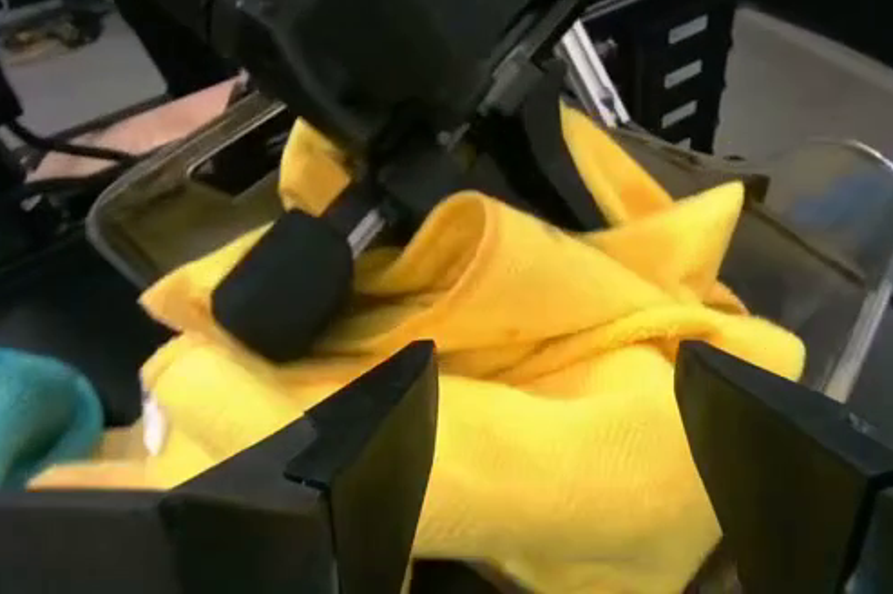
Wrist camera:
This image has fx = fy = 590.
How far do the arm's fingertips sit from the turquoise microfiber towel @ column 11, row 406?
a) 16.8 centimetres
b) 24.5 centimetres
b)
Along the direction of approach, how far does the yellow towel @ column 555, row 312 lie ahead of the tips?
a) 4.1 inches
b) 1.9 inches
b)
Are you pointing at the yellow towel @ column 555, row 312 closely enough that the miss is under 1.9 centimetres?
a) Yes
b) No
a)
